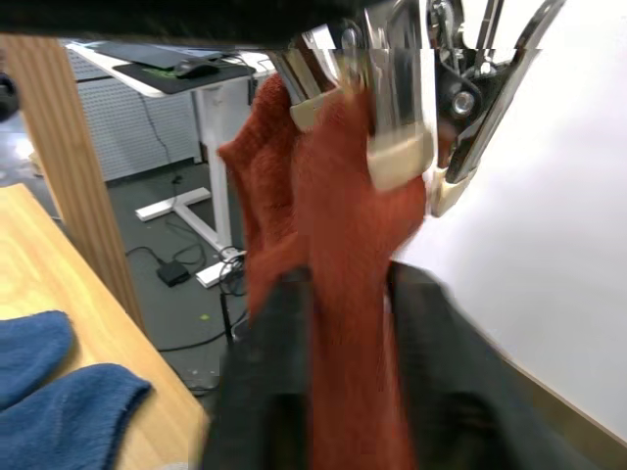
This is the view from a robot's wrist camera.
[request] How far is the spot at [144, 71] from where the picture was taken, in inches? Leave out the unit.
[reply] 37.2
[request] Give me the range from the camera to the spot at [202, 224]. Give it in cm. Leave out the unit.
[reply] 144.0
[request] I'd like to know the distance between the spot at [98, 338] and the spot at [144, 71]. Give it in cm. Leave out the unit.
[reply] 85.9
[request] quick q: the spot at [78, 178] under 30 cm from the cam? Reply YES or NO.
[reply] NO
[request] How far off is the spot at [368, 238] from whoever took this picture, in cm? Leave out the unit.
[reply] 8.5
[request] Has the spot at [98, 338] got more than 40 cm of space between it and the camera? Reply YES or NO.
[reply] NO
